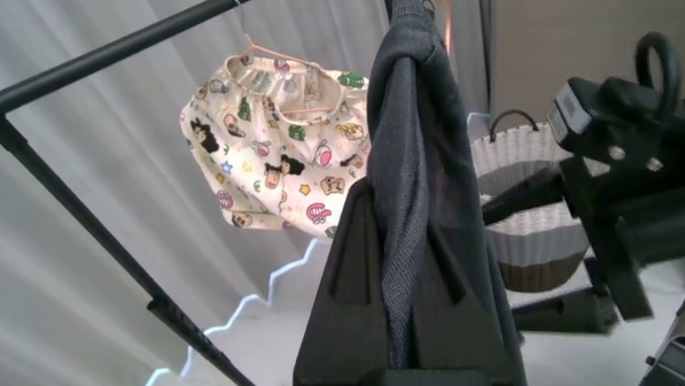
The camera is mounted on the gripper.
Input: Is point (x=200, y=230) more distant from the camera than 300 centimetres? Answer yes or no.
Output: no
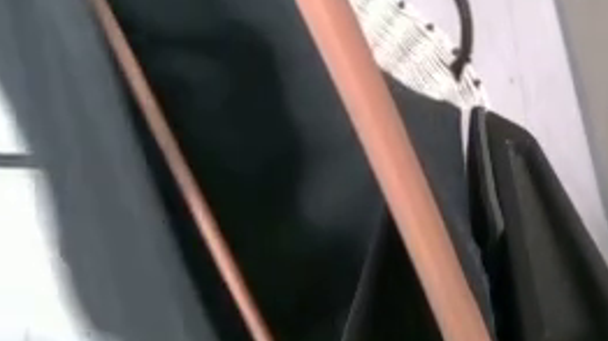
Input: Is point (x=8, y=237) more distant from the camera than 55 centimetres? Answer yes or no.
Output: yes
